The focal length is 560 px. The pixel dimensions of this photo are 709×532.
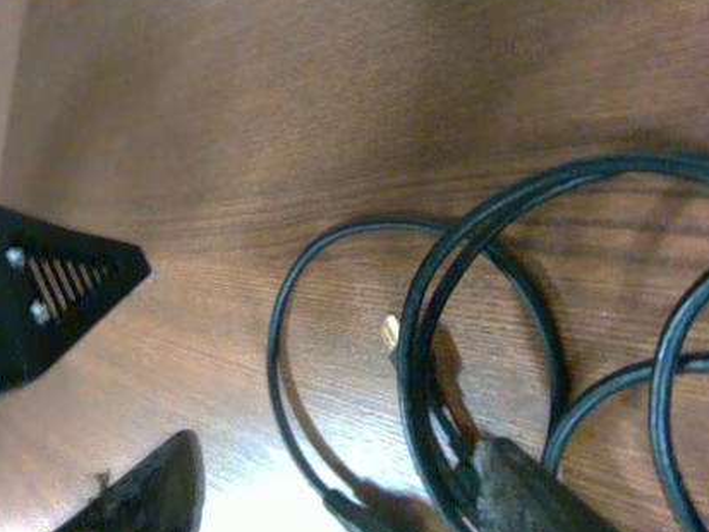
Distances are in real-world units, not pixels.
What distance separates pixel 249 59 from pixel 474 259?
0.213m

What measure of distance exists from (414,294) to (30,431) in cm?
50.7

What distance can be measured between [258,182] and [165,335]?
5.21 inches

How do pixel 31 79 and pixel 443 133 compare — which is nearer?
pixel 443 133

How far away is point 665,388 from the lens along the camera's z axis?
0.146 m

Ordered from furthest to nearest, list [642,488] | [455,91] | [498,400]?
[455,91] > [498,400] > [642,488]

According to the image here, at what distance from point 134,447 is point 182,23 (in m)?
0.314

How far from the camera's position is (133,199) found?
0.440 meters

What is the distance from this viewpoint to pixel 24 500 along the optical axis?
0.536 m

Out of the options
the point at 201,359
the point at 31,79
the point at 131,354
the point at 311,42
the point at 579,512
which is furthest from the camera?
the point at 31,79

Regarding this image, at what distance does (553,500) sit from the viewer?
7.0 cm

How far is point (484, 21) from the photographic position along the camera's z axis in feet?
0.742

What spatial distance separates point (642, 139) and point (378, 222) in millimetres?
111

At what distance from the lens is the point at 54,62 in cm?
63.2

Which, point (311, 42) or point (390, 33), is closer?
point (390, 33)

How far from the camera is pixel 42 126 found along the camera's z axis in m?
0.633

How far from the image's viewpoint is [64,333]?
197mm

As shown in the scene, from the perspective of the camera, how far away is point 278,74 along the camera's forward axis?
1.058 feet

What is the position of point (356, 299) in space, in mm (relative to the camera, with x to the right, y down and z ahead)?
(1, 15, 258)

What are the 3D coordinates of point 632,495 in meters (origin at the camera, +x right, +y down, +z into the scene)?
(0.084, 0.069, 0.169)

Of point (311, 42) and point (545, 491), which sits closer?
point (545, 491)

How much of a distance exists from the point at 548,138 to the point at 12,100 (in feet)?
2.549

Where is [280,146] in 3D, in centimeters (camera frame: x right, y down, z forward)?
(-4.2, -6.7, 31.3)
